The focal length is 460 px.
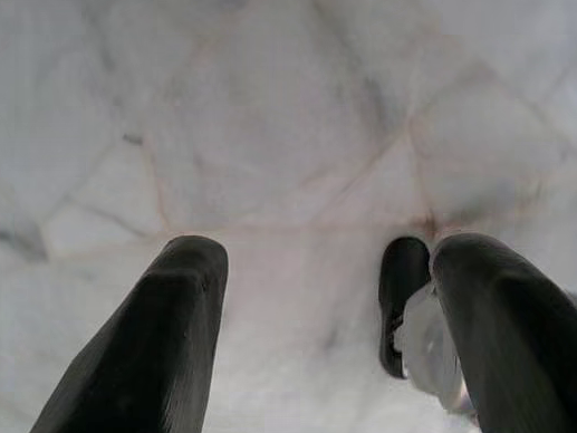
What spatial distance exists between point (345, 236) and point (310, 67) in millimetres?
247

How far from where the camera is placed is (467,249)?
94 millimetres

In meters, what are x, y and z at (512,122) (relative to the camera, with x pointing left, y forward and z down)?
(-0.315, 0.625, -0.132)

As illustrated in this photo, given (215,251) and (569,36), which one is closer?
(215,251)

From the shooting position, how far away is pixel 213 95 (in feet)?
2.177

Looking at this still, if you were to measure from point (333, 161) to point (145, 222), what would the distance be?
0.943 ft

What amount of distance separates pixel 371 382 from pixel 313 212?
253 millimetres

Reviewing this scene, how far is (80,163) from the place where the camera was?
685 millimetres

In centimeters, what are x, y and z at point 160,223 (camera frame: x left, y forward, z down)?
(18.8, 66.4, 1.2)

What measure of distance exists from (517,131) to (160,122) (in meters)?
0.512

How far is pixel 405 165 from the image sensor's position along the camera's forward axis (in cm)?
63.5

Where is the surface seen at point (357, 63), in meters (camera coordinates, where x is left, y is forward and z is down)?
(-0.099, 0.647, -0.218)

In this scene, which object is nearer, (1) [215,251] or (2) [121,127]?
(1) [215,251]

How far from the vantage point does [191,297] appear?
0.073 metres

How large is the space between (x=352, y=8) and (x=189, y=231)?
39.8 centimetres

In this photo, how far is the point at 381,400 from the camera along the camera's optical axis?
62.0 cm

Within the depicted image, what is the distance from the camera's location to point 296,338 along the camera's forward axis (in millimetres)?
637

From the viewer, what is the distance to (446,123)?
63.3 cm

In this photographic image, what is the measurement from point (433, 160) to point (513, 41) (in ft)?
0.668

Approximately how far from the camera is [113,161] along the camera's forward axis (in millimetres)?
676
